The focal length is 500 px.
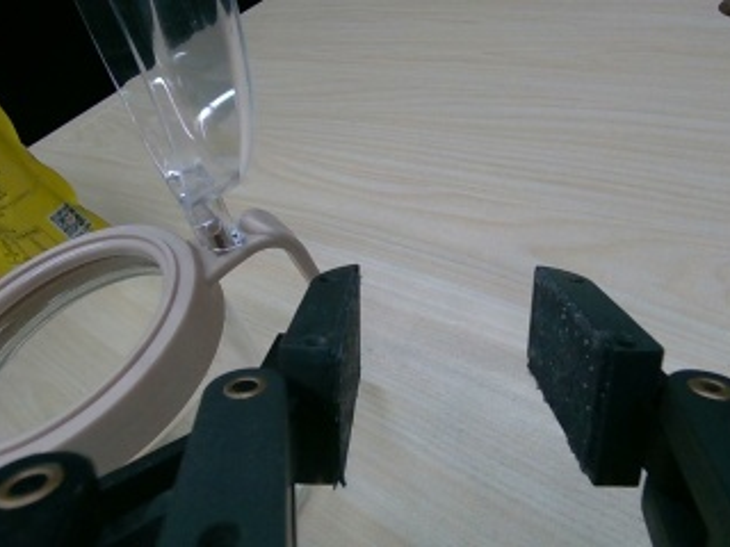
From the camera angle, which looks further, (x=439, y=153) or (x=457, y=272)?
(x=439, y=153)

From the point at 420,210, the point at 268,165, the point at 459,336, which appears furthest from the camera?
the point at 268,165

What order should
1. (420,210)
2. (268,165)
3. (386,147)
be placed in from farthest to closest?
1. (268,165)
2. (386,147)
3. (420,210)

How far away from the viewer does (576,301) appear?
82 mm

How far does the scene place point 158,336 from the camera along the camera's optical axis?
0.394 feet

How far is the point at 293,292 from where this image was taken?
254mm

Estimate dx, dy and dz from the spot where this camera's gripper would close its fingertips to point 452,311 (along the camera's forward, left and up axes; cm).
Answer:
(10.7, -2.2, -1.0)

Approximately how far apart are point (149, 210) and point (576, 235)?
0.908 feet

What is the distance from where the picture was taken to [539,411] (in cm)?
17.6

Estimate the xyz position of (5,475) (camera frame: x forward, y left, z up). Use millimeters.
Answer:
(59, 40, -23)

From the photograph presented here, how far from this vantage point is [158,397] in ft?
0.383

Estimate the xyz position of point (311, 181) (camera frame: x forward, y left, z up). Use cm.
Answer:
(32.1, 3.4, 5.9)

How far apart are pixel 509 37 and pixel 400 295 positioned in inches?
10.59

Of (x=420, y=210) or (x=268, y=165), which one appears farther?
(x=268, y=165)

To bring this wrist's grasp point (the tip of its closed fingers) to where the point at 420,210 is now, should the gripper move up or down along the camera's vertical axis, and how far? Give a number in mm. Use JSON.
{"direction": "up", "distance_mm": 41}

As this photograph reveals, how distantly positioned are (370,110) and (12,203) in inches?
8.85

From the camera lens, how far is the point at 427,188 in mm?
282

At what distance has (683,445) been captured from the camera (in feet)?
0.193

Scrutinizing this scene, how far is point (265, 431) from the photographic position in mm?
62

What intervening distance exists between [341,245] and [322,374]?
19.8 centimetres

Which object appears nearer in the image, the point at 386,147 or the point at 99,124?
the point at 386,147

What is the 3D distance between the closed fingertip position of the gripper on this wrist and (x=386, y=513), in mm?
95

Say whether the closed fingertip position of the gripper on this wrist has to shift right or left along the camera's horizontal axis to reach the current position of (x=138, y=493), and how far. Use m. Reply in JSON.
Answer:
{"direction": "left", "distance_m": 0.047}

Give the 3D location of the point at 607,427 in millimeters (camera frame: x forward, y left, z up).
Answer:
(71, -36, -23)

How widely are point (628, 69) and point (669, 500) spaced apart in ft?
1.063

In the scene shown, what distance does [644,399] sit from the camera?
0.069 meters
